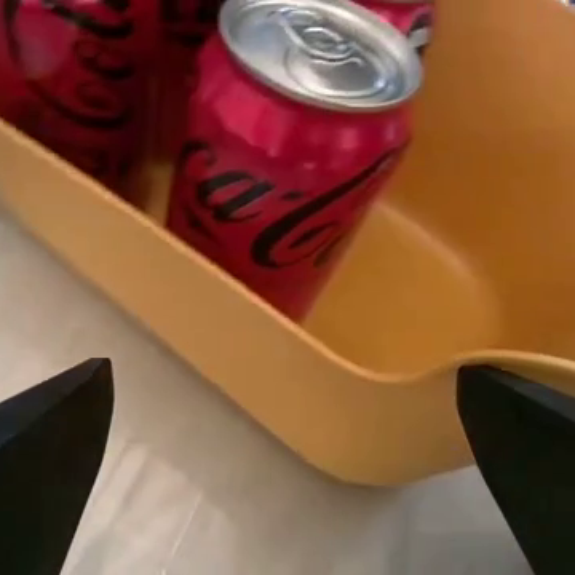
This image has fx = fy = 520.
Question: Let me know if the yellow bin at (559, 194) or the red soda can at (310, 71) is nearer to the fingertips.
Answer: the red soda can

